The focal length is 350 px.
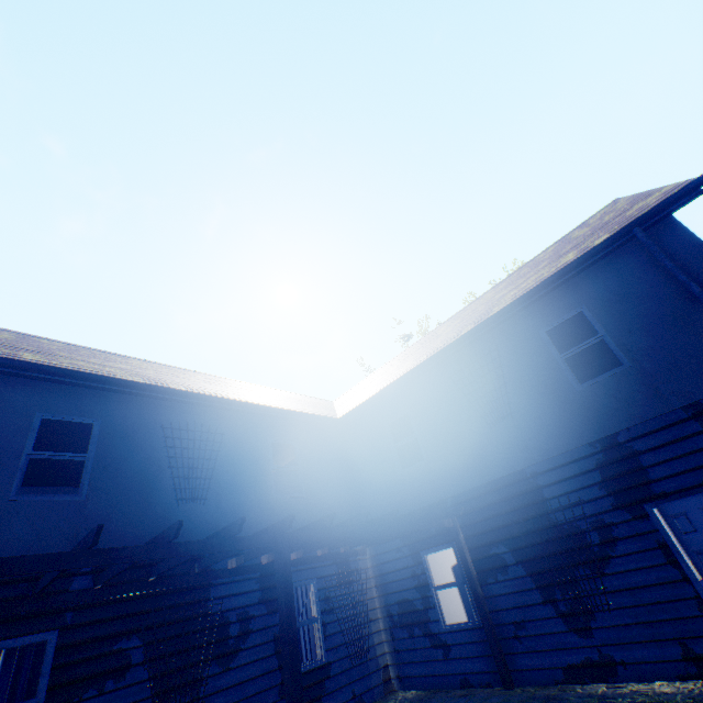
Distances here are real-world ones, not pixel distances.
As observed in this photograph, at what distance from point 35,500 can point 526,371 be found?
9.85 metres

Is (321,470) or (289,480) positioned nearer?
(321,470)

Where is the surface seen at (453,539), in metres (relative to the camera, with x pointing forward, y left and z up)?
(8.30, -2.40, -4.45)

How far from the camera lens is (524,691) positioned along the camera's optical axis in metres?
6.37

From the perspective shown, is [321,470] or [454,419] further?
[321,470]

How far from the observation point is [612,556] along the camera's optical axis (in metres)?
6.20

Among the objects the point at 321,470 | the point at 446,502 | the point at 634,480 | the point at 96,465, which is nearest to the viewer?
the point at 634,480

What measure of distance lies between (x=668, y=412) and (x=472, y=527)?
177 inches

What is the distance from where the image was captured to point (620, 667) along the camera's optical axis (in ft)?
19.0

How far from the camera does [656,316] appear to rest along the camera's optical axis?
6.63m

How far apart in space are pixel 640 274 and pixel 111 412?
11.3m

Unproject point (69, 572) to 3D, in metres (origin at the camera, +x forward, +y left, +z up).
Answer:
(5.79, 4.64, -3.64)

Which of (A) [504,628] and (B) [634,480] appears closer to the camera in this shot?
(B) [634,480]

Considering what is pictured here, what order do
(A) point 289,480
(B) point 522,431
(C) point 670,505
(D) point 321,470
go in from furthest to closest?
(A) point 289,480 → (D) point 321,470 → (B) point 522,431 → (C) point 670,505

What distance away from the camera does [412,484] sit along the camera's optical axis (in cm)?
948

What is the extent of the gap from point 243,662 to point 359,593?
3391 millimetres

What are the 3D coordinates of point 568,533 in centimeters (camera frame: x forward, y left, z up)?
(673, -415, -348)

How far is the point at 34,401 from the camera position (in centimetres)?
671

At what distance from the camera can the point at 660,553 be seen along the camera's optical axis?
5781 mm

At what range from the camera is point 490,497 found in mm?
7949

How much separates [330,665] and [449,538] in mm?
3780

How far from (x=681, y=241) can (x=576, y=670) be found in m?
8.03

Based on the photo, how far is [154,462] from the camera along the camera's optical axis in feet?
24.8
